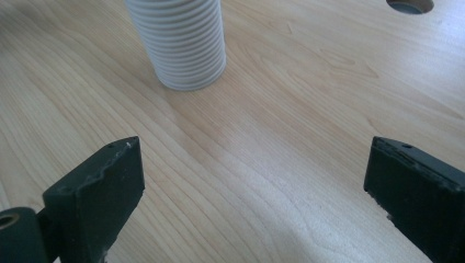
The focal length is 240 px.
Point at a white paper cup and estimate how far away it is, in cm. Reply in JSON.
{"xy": [178, 24], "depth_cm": 17.0}
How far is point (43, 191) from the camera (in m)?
0.19
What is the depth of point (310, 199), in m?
0.17
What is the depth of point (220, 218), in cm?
16.8
